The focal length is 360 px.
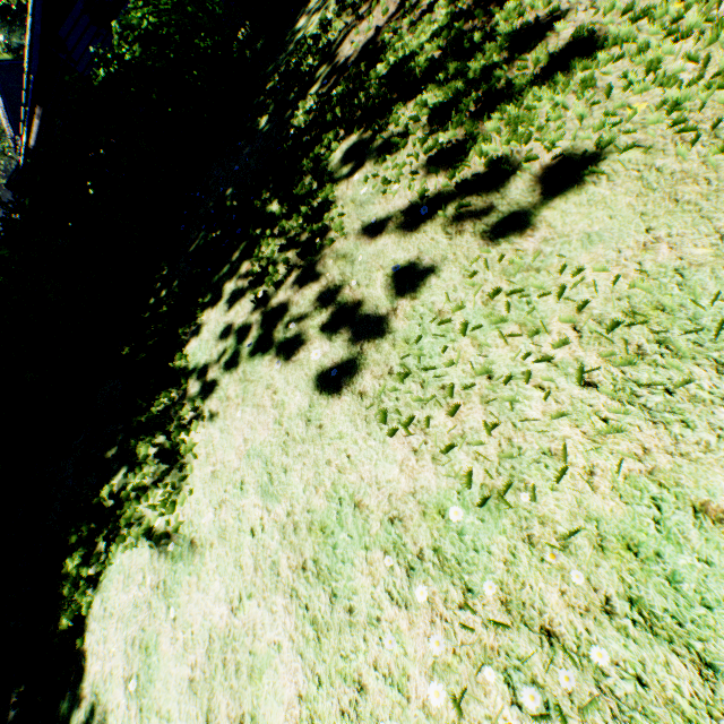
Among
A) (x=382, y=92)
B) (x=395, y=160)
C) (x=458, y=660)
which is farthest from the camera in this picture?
(x=382, y=92)

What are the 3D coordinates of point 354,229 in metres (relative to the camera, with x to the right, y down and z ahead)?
(-0.08, -1.36, 3.70)

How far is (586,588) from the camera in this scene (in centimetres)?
161

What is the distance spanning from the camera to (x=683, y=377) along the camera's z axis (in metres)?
1.74

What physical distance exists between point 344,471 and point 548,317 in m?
1.72

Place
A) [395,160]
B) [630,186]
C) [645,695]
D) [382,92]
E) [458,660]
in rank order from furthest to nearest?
[382,92] → [395,160] → [630,186] → [458,660] → [645,695]

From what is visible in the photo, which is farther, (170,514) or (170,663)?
(170,514)

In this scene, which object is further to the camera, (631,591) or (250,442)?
(250,442)

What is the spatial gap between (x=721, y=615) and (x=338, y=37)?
8.10 meters

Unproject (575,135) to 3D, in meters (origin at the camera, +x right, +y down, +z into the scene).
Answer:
(1.56, -1.66, 2.65)

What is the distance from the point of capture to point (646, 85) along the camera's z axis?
2.41m

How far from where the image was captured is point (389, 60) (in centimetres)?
459

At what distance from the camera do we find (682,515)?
153 centimetres

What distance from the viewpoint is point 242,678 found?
2.47 metres

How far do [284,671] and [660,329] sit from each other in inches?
117

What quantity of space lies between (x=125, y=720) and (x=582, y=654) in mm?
3708

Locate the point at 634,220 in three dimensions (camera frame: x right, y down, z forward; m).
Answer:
(1.64, -0.86, 2.19)

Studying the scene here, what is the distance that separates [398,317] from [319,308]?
96 cm

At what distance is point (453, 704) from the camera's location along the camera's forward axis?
1.65 meters

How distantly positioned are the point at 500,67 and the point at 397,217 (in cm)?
163

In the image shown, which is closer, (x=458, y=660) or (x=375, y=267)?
(x=458, y=660)

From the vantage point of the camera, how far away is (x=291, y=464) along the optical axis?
2.95 metres

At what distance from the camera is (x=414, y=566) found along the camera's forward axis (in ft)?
6.86
